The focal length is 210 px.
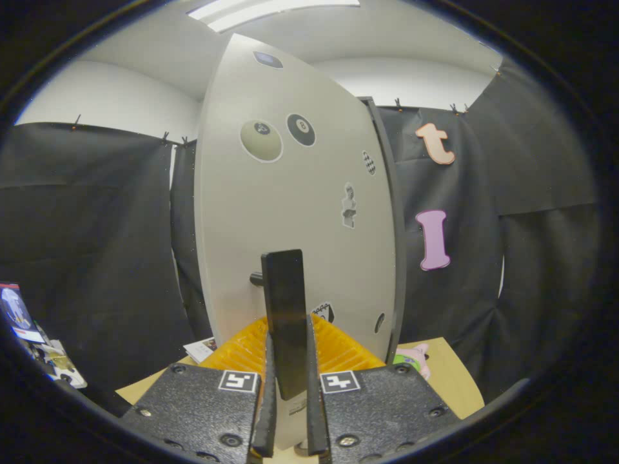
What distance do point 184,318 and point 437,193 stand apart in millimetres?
1505

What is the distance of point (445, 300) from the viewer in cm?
81.9

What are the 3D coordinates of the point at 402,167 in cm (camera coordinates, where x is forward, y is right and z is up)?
(88.3, 45.1, 35.0)

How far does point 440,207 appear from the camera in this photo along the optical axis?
32.81 inches

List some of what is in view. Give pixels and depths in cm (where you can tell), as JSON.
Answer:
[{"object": "table", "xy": [454, 380]}, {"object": "door", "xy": [283, 212]}, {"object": "black handle", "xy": [284, 316]}, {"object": "printed card", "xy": [200, 348], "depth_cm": 59.8}]

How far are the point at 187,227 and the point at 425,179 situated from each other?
1227mm

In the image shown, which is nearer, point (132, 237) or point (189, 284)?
point (132, 237)

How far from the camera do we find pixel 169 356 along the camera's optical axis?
72.7cm

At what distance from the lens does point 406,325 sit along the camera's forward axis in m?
0.876

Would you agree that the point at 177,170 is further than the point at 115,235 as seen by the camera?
Yes

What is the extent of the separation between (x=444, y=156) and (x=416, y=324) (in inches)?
38.20

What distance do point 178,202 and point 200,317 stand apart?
29.57 inches

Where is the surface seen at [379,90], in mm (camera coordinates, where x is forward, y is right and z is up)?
(935, 470, 1008)

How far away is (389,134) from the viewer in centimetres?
88.9

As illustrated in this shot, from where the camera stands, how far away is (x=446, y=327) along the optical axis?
31.52 inches

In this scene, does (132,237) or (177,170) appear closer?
(132,237)

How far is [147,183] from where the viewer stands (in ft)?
2.707

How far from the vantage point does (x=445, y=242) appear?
830 millimetres
